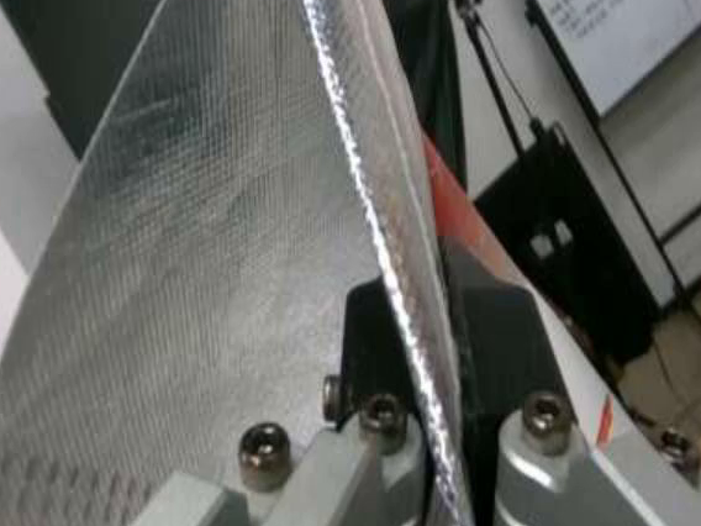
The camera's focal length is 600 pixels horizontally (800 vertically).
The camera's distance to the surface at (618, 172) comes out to 2.4 meters.
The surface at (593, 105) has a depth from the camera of 2.3 meters.
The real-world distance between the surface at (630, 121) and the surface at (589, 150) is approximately 0.2 meters.
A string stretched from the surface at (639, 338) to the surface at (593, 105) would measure 0.9 meters.
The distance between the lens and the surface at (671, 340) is 2.6 meters.
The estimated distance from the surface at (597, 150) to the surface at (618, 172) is 0.2 meters.
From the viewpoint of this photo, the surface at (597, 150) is 2.5 meters away.
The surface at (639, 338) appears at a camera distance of 2.7 meters.
